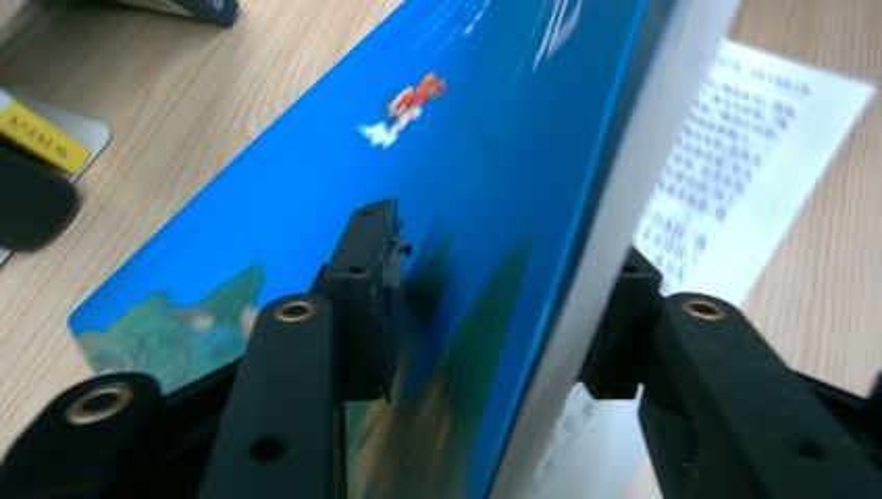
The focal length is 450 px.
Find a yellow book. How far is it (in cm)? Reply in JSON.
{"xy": [26, 129], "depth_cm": 19.3}
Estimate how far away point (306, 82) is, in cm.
22.6
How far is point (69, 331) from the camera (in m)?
0.184
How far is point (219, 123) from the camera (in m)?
0.222
